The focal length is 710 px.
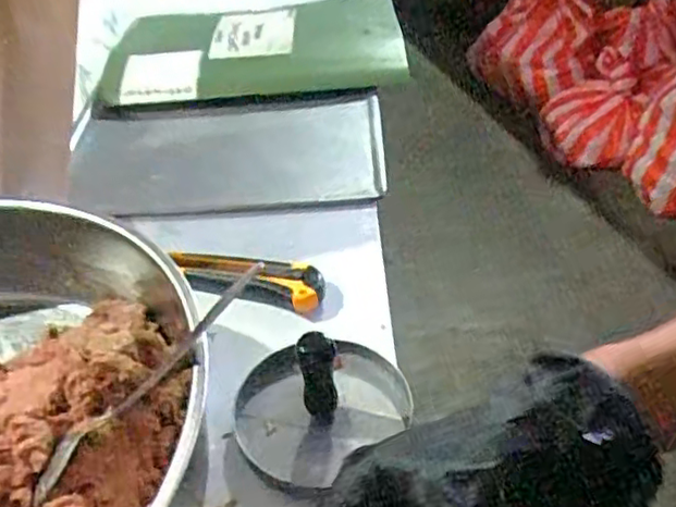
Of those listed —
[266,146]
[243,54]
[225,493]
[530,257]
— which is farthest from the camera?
[530,257]

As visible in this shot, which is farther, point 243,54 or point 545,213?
point 545,213

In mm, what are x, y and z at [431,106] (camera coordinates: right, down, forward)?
(268, -425, 2042)

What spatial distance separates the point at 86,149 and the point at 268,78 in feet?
0.72

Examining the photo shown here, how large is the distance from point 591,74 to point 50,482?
71.51 inches

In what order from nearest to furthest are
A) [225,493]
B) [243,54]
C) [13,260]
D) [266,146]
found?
[225,493] → [13,260] → [266,146] → [243,54]

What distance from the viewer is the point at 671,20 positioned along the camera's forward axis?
1803mm

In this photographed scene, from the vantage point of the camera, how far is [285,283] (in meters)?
0.53

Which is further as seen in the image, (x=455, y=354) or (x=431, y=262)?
(x=431, y=262)

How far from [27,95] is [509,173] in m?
1.37

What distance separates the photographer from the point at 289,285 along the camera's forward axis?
1.723ft

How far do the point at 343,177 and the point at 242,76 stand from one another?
222mm

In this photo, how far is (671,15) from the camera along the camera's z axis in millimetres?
1812

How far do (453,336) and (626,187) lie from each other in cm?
60.8

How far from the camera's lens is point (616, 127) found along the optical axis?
5.859 feet

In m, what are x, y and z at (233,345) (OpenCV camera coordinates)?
(-0.072, 0.063, 0.487)

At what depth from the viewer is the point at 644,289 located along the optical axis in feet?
5.07

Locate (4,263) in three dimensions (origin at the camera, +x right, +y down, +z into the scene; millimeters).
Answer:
(-251, 8, 520)

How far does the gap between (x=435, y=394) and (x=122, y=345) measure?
1.03m

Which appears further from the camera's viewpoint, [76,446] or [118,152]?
[118,152]

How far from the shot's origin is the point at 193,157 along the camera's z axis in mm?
703

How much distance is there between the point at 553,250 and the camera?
5.329ft

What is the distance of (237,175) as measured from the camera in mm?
664
